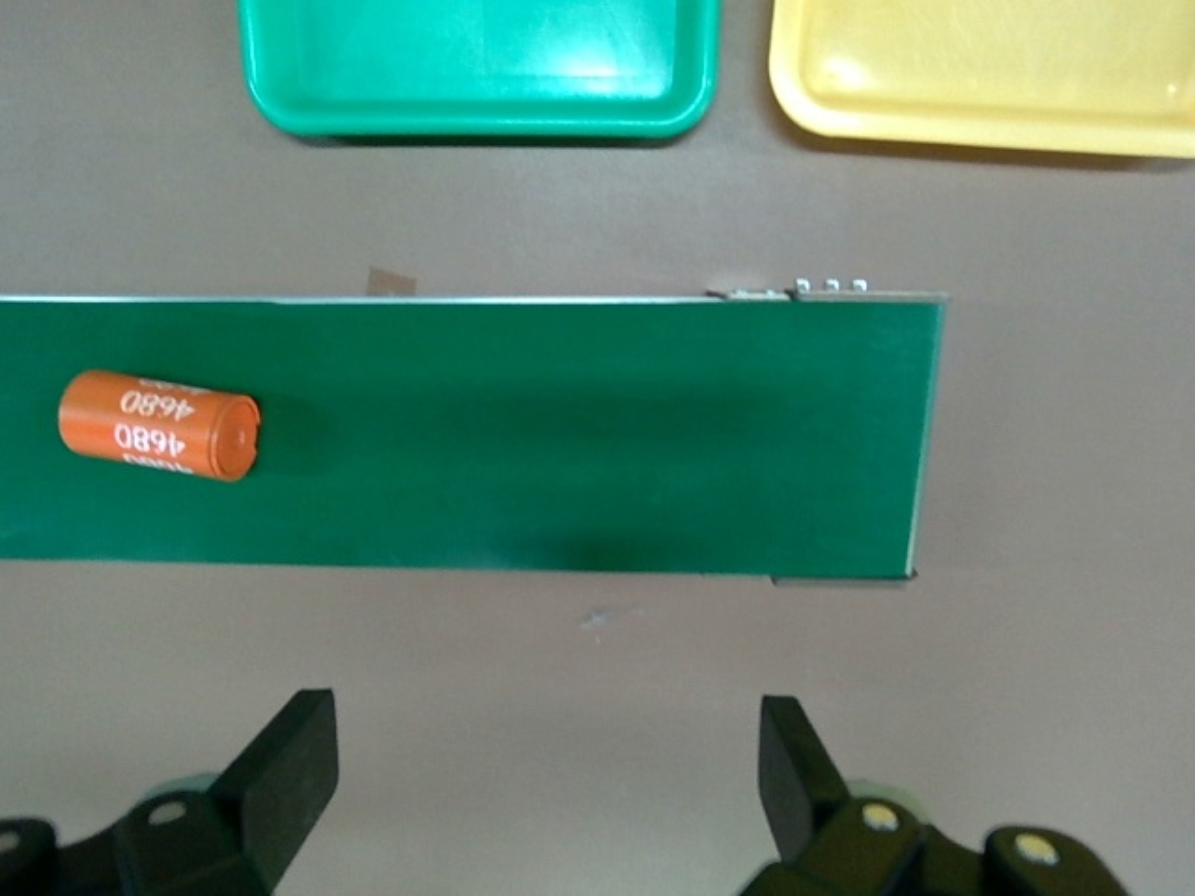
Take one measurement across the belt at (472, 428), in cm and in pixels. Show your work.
Actual size ≈ 14.7 cm
Opposite edges: (472, 299), (472, 568)
Apparent size = 568 − 299 = 269 px
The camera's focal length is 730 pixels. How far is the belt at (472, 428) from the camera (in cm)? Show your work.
Distance = focal length × actual size ÷ apparent size = 730 × 14.7 ÷ 269 = 39.9 cm
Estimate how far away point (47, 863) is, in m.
0.099
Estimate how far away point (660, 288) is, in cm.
42.9
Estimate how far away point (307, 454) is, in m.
0.392
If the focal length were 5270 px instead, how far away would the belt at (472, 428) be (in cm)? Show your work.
Distance = focal length × actual size ÷ apparent size = 5270 × 14.7 ÷ 269 = 288.0 cm
